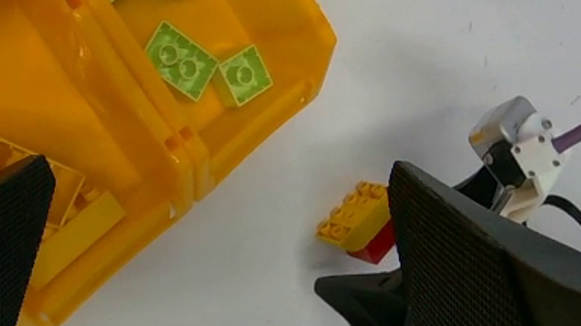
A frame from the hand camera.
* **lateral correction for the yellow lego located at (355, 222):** right
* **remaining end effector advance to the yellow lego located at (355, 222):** 13.4 cm
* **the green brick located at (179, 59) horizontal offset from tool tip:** left: 3.5 cm
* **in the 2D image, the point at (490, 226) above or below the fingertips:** below
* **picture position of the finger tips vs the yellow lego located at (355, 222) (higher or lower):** higher
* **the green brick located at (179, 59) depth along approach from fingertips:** 17.7 cm
